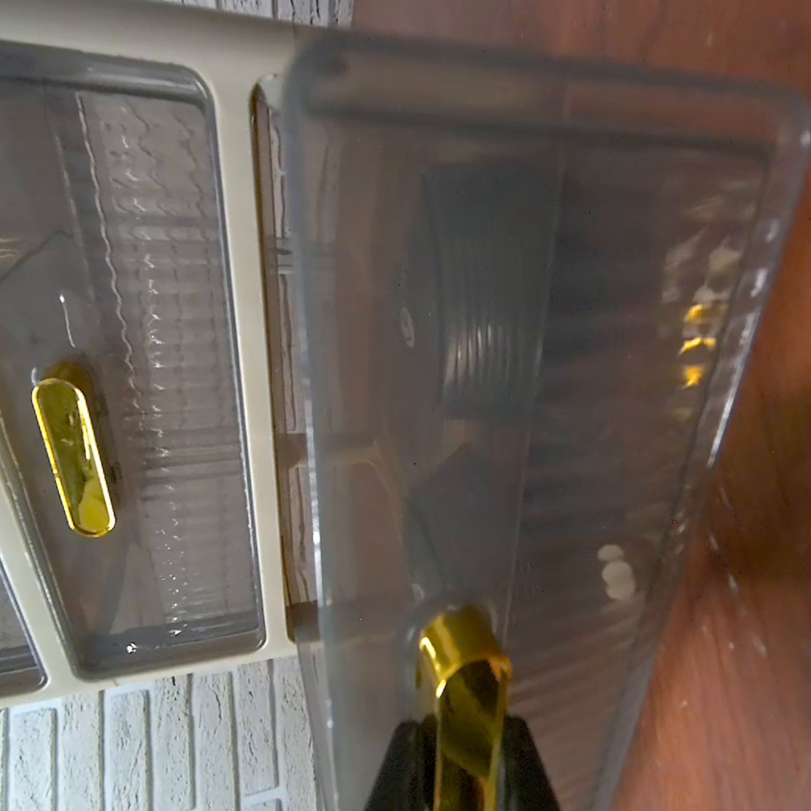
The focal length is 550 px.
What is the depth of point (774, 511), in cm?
9.1
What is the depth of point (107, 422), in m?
0.183
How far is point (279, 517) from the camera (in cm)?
20.8
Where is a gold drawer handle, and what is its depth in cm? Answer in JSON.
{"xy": [62, 398], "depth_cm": 17.3}
